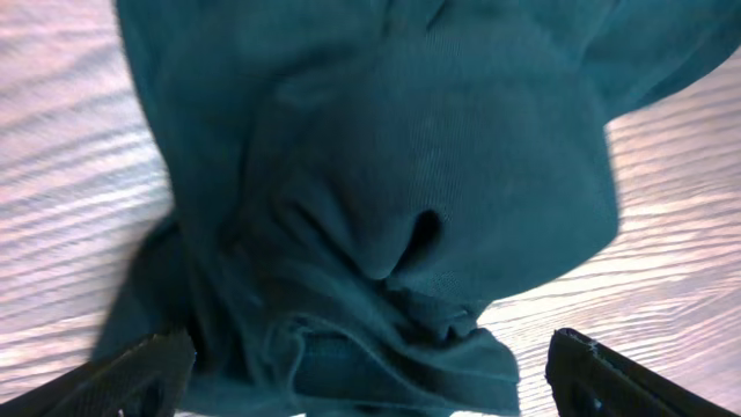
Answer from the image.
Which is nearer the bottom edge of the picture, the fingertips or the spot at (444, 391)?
The spot at (444, 391).

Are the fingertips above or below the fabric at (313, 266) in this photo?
Below.

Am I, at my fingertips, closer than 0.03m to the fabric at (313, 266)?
Nope.

